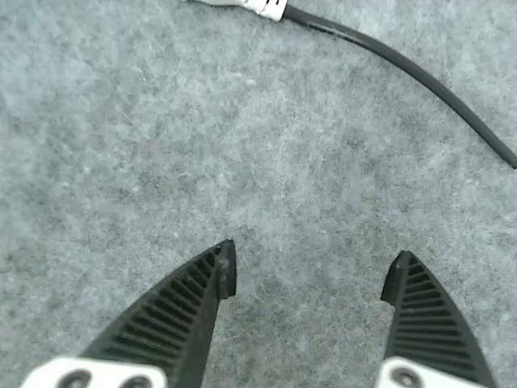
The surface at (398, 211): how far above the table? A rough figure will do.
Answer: 0 centimeters
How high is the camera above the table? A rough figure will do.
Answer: 13 centimeters
